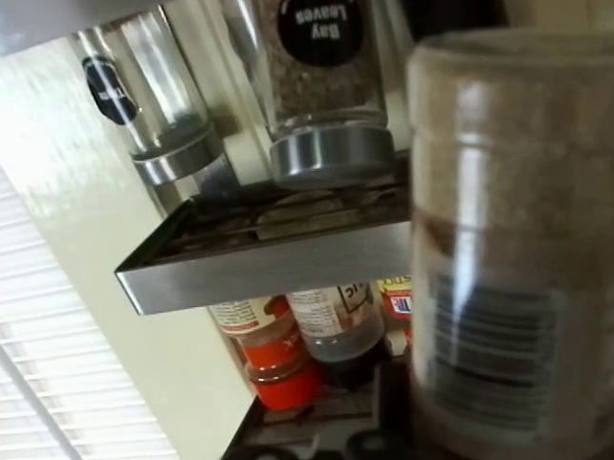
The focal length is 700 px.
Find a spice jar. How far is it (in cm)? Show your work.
Location: (300, 21)
Opposite edges: (254, 88), (379, 68)
Apparent size = √((379 − 254)² + (88 − 68)²) = 127 px
True size ≈ 4.5 cm
Distance = focal length × true size / apparent size = 700 × 4.5 / 127 = 24.8 cm
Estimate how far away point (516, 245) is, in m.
0.11
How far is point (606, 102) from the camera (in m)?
0.10
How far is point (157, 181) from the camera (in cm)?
34.0
